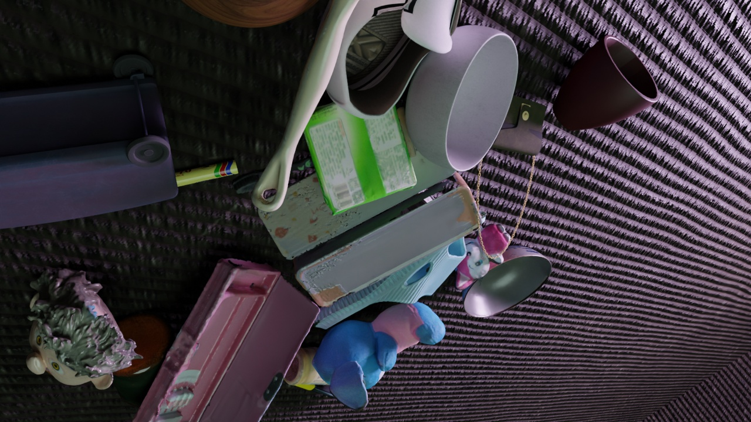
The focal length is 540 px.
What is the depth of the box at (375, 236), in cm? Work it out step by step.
Edge pixels: (300, 286), (472, 197)
Actual span across the line of sight ≈ 21.3 cm
Apparent span = √((472 - 300)² + (286 - 197)²) = 194 px
Distance from the camera = focal length × actual span / apparent span = 540 × 21.3 / 194 = 59.3 cm
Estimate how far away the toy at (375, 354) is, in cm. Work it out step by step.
Edge pixels: (331, 393), (430, 307)
Actual span across the line of sight ≈ 18.0 cm
Apparent span = √((430 - 331)² + (393 - 307)²) = 131 px
Distance from the camera = focal length × actual span / apparent span = 540 × 18.0 / 131 = 74.2 cm
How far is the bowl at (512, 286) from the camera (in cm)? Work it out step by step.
Edge pixels: (472, 316), (538, 252)
Actual span across the line of sight ≈ 14.1 cm
Apparent span = √((538 - 472)² + (316 - 252)²) = 92 px
Distance from the camera = focal length × actual span / apparent span = 540 × 14.1 / 92 = 82.8 cm
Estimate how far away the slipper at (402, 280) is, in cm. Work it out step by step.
Edge pixels: (315, 327), (467, 250)
Actual span across the line of sight ≈ 22.2 cm
Apparent span = √((467 - 315)² + (327 - 250)²) = 170 px
Distance from the camera = focal length × actual span / apparent span = 540 × 22.2 / 170 = 70.5 cm
